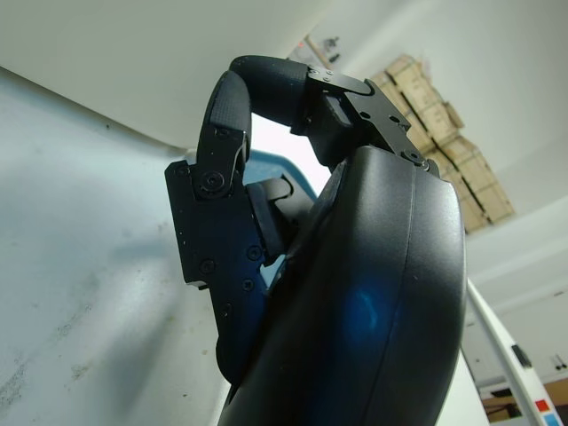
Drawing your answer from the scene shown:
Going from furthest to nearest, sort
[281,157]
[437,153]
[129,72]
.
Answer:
1. [437,153]
2. [281,157]
3. [129,72]

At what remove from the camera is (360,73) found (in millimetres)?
2572

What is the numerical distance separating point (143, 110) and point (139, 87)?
0.045ft

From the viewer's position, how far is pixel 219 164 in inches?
3.17

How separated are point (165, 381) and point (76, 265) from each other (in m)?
0.058

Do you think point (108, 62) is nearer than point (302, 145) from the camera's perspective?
Yes

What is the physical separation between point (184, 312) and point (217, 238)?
0.234ft

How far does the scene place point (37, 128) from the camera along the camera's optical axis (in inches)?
4.63

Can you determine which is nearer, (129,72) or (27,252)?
(27,252)

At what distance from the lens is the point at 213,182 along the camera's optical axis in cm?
7.9

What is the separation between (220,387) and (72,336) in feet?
0.220

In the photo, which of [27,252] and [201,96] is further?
[201,96]

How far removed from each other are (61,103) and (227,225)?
124 millimetres

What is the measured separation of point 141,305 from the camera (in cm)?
11.5

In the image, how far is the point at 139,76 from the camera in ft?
0.442

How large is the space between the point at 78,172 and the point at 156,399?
0.103 metres

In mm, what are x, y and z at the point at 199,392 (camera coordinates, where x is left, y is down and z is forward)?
(33, 79, 115)

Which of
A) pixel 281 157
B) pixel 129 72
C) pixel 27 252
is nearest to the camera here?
pixel 27 252

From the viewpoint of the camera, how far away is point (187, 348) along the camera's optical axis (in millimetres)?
121

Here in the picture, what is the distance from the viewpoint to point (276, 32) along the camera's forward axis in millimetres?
139

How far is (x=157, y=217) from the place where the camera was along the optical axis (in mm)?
144

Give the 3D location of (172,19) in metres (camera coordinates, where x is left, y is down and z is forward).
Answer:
(0.047, -0.086, 0.120)

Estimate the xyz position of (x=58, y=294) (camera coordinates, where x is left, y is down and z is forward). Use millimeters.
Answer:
(78, 30, 94)
